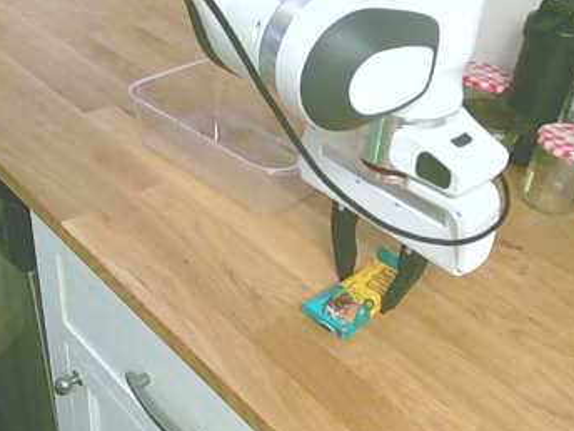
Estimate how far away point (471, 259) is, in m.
0.52
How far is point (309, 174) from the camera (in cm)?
62.8
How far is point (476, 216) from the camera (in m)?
0.49
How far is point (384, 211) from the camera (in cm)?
56.6
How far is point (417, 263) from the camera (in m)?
0.57
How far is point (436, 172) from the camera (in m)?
0.49
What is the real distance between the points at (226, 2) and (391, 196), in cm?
21.4
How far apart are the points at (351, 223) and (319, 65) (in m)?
0.25
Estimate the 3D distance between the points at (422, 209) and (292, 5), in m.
0.21
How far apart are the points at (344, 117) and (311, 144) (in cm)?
18.7
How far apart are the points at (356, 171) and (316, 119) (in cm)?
16.2
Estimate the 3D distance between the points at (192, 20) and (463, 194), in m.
0.24
